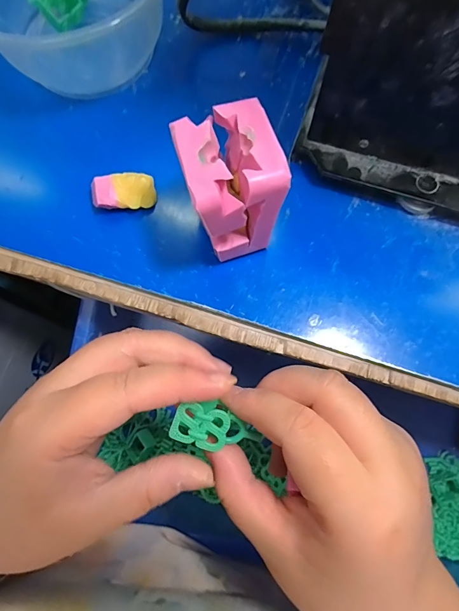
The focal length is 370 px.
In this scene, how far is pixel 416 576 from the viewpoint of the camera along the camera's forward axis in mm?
138

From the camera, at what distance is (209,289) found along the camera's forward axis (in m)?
0.214

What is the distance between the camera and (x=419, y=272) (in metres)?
0.215

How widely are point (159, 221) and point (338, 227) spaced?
0.109m

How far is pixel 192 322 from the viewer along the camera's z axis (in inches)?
8.41

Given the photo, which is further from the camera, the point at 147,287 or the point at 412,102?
the point at 147,287

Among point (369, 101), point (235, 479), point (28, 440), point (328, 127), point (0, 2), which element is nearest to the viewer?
point (28, 440)

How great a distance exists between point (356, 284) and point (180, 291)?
10.2 centimetres

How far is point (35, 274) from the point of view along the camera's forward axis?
0.221 m

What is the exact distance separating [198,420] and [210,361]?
0.085 ft

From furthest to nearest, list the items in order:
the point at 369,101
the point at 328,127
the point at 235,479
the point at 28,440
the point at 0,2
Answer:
1. the point at 0,2
2. the point at 328,127
3. the point at 369,101
4. the point at 235,479
5. the point at 28,440

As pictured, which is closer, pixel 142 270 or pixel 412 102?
pixel 412 102

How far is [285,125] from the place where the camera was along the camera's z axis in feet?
0.784

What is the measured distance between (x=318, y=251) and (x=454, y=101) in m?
0.093

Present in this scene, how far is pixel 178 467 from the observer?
0.485 ft

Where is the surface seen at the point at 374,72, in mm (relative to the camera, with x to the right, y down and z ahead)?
(65, -104, 165)

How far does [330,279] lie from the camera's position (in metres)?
0.215

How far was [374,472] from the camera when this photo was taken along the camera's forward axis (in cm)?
12.9

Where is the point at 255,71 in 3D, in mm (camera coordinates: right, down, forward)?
(18, -161, 254)

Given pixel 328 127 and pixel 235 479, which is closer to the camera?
pixel 235 479

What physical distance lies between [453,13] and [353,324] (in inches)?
5.42

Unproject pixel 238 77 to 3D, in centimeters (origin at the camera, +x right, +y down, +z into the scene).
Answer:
(0.6, -15.7, 25.3)
